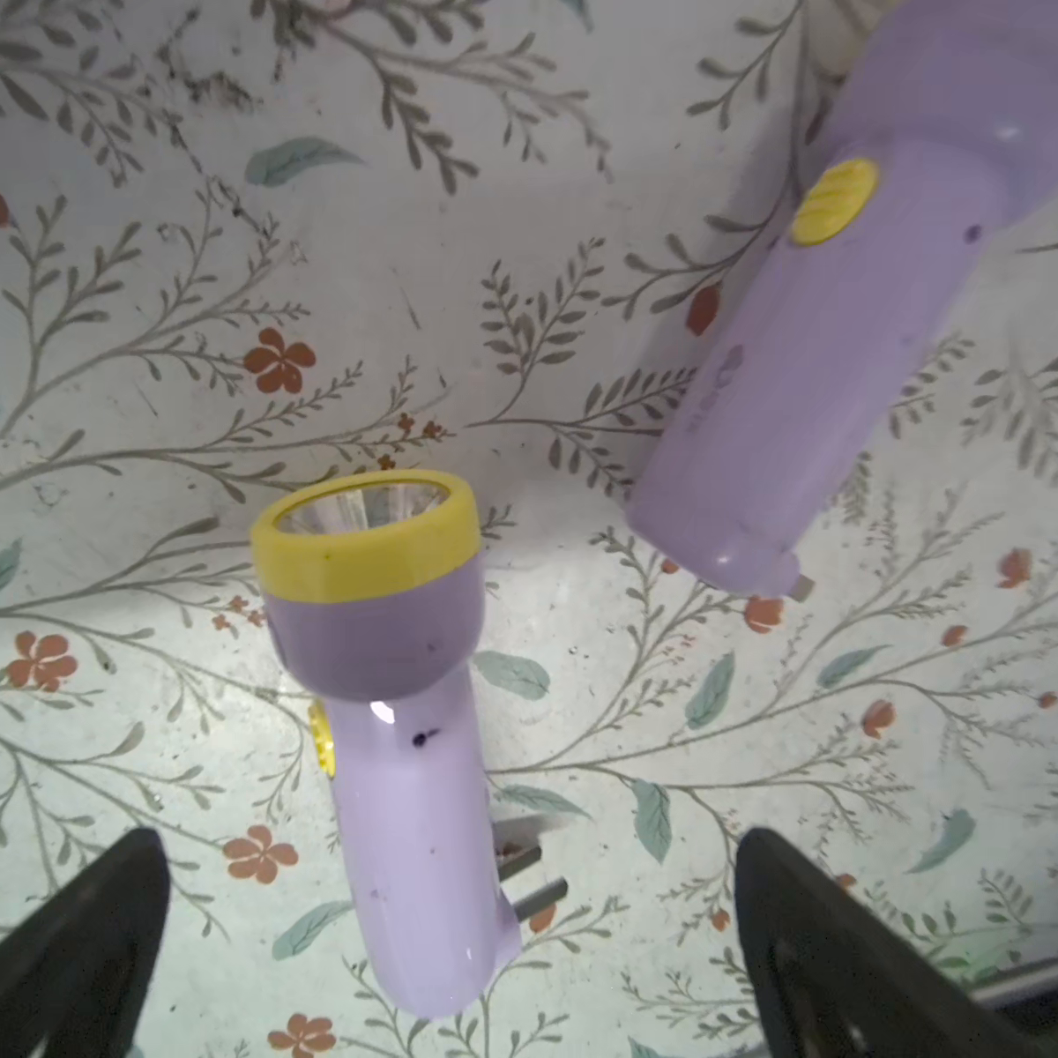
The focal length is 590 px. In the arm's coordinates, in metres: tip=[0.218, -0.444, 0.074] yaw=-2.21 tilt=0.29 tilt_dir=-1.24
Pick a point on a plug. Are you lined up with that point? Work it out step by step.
Plug: at (540, 900)
Spot straight below the gripper: (438, 755)
Error right in the picture ≈ 0.034 m
Error up in the picture ≈ -0.071 m
Picture right, in the arm's axes = (cos(yaw), sin(yaw)) = (cos(-2.21), sin(-2.21)) = (-0.597, -0.803)
Picture up, in the arm's axes = (-sin(yaw), cos(yaw)) = (0.803, -0.597)
Move = error right · picture right + error up · picture up = 0.034 · (-0.597, -0.803) + (-0.071) · (0.803, -0.597) = (-0.077, 0.015) m
Target = tip + move = (0.218, -0.444) + (-0.077, 0.015) = (0.141, -0.429) m
Length of the move = √((-0.077)² + 0.015²) = 0.078 m
Lined up (within 0.02 m)? 0.078 ≥ 0.02, so no
